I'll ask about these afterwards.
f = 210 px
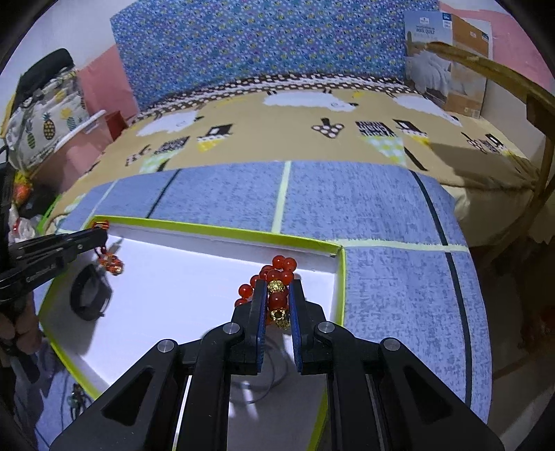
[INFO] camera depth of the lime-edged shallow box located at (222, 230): 15.0 cm
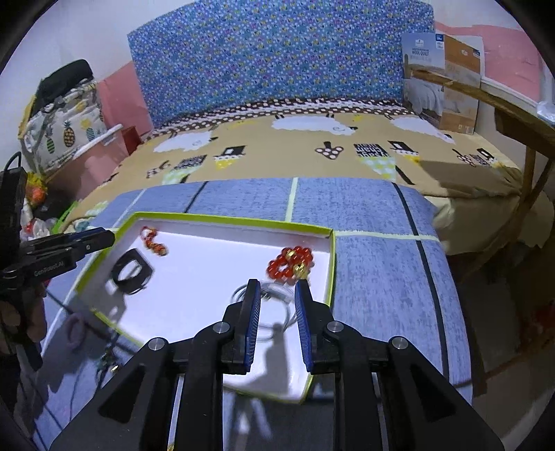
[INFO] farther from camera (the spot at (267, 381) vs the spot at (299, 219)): The spot at (299, 219)
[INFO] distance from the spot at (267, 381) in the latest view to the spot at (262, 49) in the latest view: 135.9 cm
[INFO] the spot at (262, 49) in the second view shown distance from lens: 86.6 cm
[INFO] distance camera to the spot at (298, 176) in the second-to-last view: 22.7 cm
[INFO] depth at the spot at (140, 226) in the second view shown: 27.9 cm
